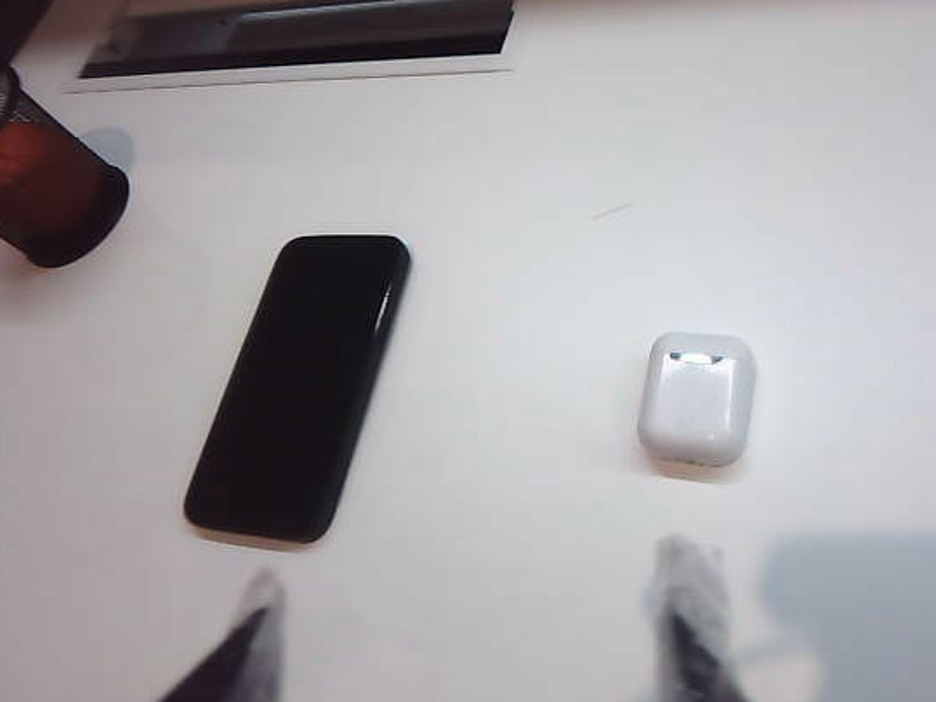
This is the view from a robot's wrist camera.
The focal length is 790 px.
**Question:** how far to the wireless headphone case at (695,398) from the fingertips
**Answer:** 0.243 meters.

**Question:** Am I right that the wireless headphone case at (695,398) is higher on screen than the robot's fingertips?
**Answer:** Yes.

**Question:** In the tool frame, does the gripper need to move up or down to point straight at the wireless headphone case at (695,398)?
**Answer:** Down.

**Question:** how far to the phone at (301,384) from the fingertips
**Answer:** 0.324 meters.

